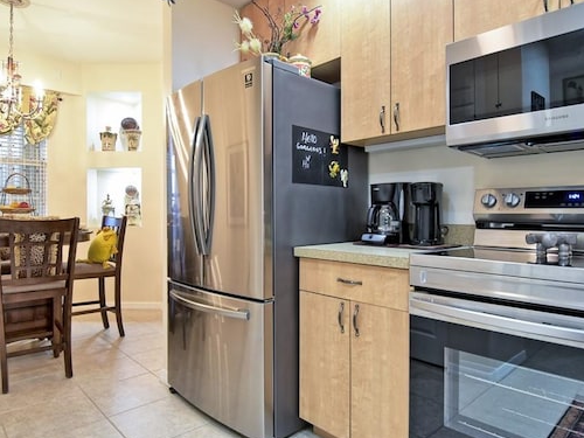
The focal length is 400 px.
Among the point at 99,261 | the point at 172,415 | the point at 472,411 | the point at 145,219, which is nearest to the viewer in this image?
the point at 472,411

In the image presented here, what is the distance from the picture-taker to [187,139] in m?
2.20

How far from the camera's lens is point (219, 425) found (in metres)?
2.08

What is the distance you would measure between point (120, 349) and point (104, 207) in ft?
6.66

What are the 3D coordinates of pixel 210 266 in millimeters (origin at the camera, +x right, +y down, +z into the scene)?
(-408, 240, 2042)

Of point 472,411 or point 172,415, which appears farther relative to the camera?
point 172,415

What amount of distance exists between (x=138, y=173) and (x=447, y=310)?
166 inches

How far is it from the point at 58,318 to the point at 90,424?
1162 mm

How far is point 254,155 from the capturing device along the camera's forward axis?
1841 millimetres

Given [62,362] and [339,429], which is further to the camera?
[62,362]

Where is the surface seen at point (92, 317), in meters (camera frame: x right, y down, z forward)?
(-2.05, 1.01, 4.21)

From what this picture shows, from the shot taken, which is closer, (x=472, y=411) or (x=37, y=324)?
(x=472, y=411)

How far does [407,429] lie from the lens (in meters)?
1.52

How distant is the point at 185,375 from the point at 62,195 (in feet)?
10.1

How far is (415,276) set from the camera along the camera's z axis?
1.47m

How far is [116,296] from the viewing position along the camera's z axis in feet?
11.9

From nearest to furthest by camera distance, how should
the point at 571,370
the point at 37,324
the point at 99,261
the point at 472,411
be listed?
the point at 571,370 < the point at 472,411 < the point at 37,324 < the point at 99,261

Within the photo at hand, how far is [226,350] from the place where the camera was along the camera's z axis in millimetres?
1970

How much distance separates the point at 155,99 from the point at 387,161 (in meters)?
3.23

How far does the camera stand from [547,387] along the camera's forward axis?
1190 millimetres

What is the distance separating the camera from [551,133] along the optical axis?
4.60ft

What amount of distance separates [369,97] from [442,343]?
117 centimetres

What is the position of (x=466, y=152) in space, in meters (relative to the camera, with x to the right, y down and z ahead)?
(0.80, -0.30, 1.83)
